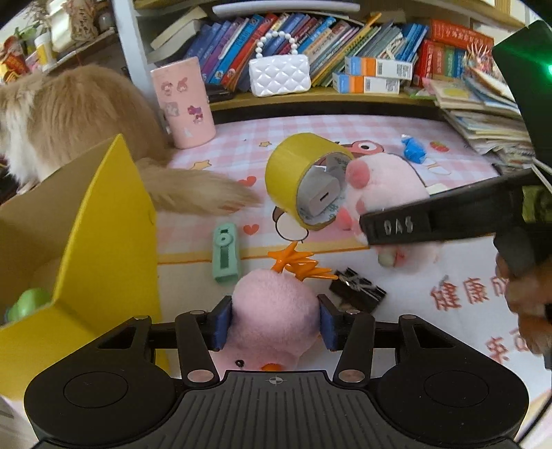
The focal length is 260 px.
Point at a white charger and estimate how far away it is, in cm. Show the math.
Location: (319, 197)
Edge pixels: (303, 210), (330, 174)
Apparent size = √((330 - 303)² + (210 - 174)²) = 45 px
True size ≈ 4.6 cm
Depth = focal length × true size / apparent size = 260 × 4.6 / 45 = 26.6 cm
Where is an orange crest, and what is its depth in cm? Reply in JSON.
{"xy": [284, 257], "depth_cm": 15.5}
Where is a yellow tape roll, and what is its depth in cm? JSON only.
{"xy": [293, 166], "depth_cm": 20.4}
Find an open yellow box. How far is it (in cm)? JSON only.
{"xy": [103, 225], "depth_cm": 14.3}
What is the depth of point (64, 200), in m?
0.225
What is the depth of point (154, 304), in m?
0.195
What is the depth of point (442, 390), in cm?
4.7
